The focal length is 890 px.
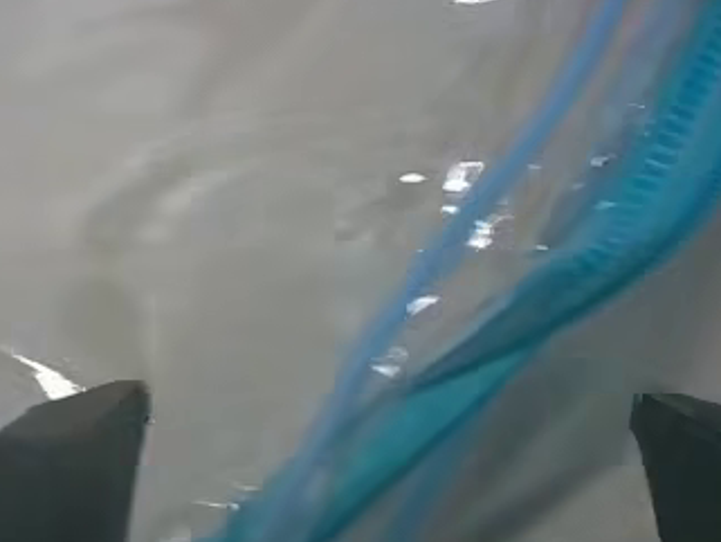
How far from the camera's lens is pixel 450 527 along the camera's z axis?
0.106 m

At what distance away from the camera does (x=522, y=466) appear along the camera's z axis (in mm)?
106

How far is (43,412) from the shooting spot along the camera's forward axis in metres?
0.083

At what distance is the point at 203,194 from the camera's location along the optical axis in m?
0.139

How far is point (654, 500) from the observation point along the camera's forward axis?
0.091 metres
